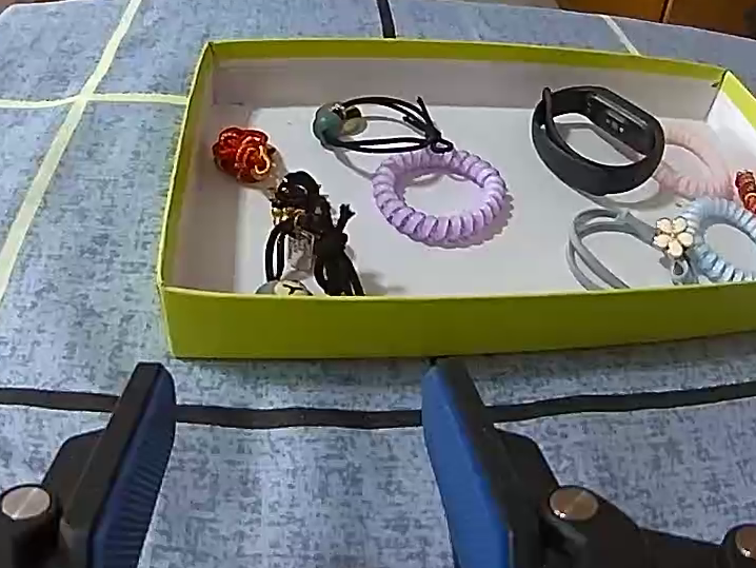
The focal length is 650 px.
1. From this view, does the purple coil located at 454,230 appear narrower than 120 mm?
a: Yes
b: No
a
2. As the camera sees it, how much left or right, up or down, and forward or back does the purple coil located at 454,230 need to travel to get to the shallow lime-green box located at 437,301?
left: 18 mm / down: 19 mm / back: 55 mm
